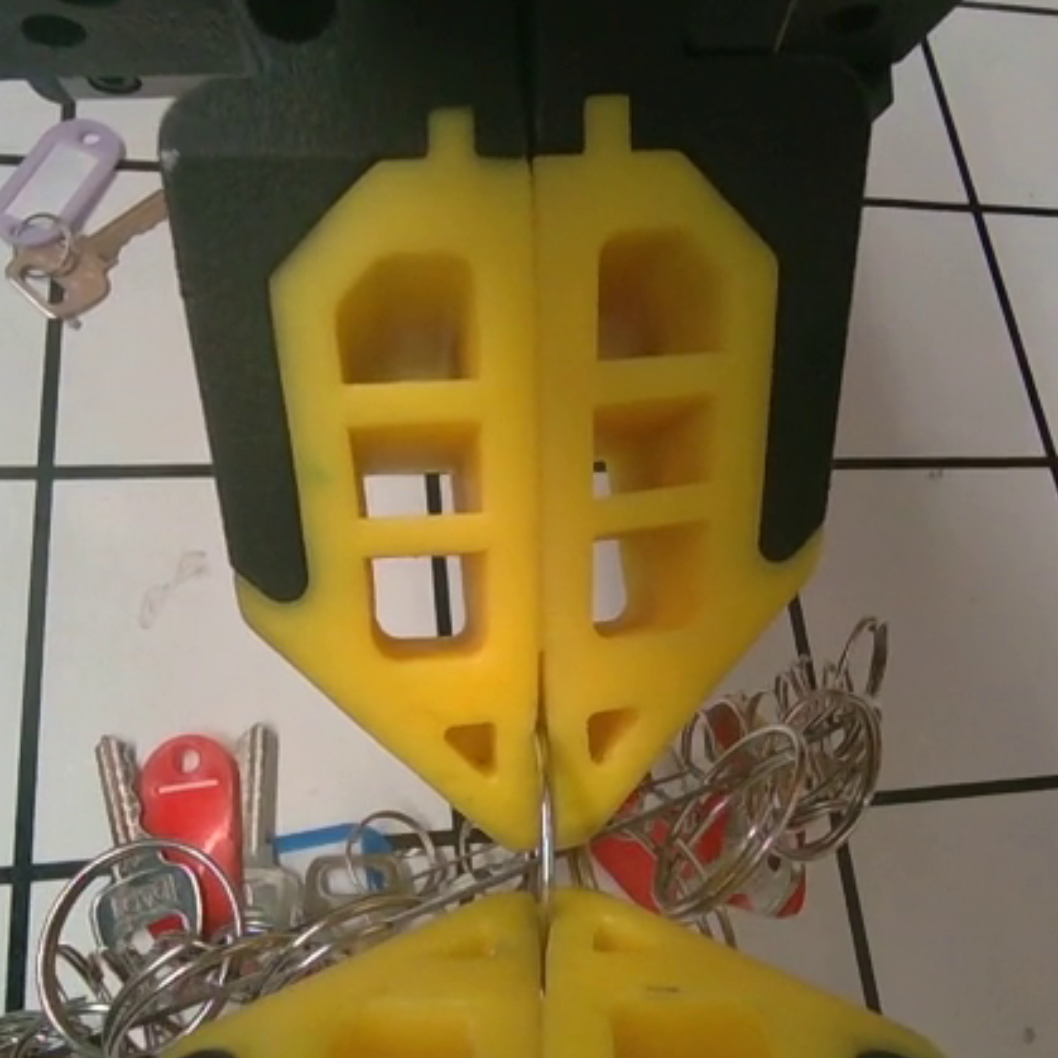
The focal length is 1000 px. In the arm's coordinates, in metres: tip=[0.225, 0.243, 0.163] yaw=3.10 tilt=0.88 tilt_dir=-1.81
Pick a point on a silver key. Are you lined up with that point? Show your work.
Silver key: at (273, 892)
Going straight down, the gripper lands at: (392, 976)
Error right in the picture ≈ -0.028 m
Error up in the picture ≈ 0.019 m
Picture right, in the arm's axes = (cos(yaw), sin(yaw)) = (cos(3.10), sin(3.10)) = (-0.999, 0.042)
Picture up, in the arm's axes = (-sin(yaw), cos(yaw)) = (-0.042, -0.999)
Move = error right · picture right + error up · picture up = -0.028 · (-0.999, 0.042) + 0.019 · (-0.042, -0.999) = (0.027, -0.020) m
Target = tip + move = (0.225, 0.243) + (0.027, -0.020) = (0.252, 0.223) m
Length of the move = √(0.027² + (-0.020)²) = 0.034 m
Lined up (within 0.02 m)? 0.034 ≥ 0.02, so no
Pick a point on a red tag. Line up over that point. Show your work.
Red tag: at (188, 778)
Going straight down, the gripper lands at: (392, 976)
Error right in the picture ≈ -0.050 m
Error up in the picture ≈ 0.044 m
Picture right, in the arm's axes = (cos(yaw), sin(yaw)) = (cos(3.10), sin(3.10)) = (-0.999, 0.042)
Picture up, in the arm's axes = (-sin(yaw), cos(yaw)) = (-0.042, -0.999)
Move = error right · picture right + error up · picture up = -0.050 · (-0.999, 0.042) + 0.044 · (-0.042, -0.999) = (0.048, -0.046) m
Target = tip + move = (0.225, 0.243) + (0.048, -0.046) = (0.273, 0.197) m
Length of the move = √(0.048² + (-0.046)²) = 0.066 m
Lined up already (within 0.02 m)? 0.066 ≥ 0.02, so no
